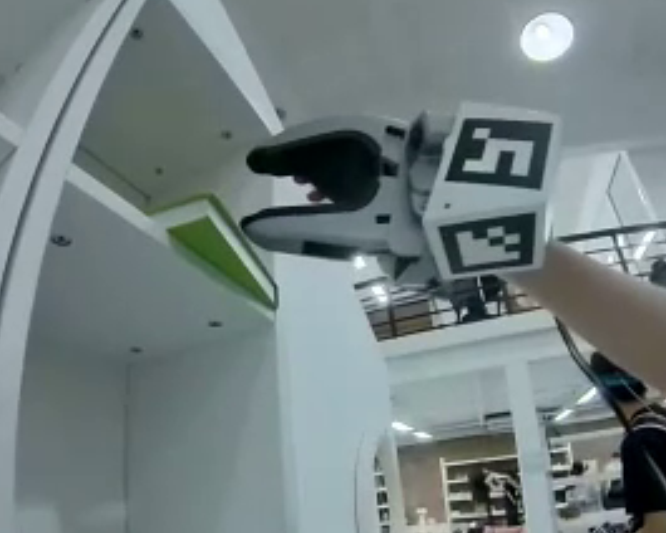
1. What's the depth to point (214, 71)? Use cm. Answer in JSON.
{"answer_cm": 48.4}
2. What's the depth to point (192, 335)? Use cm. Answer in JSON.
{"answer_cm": 42.3}
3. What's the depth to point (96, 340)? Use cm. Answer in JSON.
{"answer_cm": 40.6}
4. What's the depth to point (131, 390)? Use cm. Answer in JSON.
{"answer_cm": 45.7}
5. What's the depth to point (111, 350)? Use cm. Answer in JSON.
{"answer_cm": 43.5}
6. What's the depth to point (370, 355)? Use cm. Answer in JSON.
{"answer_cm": 180.8}
